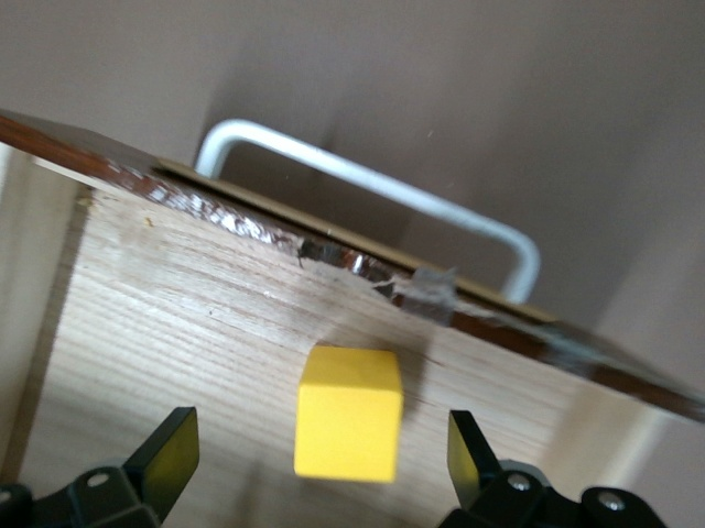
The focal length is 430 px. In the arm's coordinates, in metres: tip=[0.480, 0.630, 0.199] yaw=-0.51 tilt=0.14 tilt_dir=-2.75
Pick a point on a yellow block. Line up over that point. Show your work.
Yellow block: pixel (350, 396)
Spot straight below the gripper: (337, 379)
Gap right in the picture ≈ 0.007 m
Gap up in the picture ≈ -0.006 m
Picture right, in the arm's axes = (cos(yaw), sin(yaw)) = (cos(-0.51), sin(-0.51)) = (0.873, -0.488)
Picture up, in the arm's axes = (-sin(yaw), cos(yaw)) = (0.488, 0.873)
Move = gap right · picture right + gap up · picture up = 0.007 · (0.873, -0.488) + (-0.006) · (0.488, 0.873) = (0.003, -0.009) m
New position = tip + move = (0.480, 0.630) + (0.003, -0.009) = (0.483, 0.621) m
Distance to move = √(0.003² + (-0.009)²) = 0.009 m
Lined up before moving (within 0.02 m)? 0.009 < 0.02, so yes
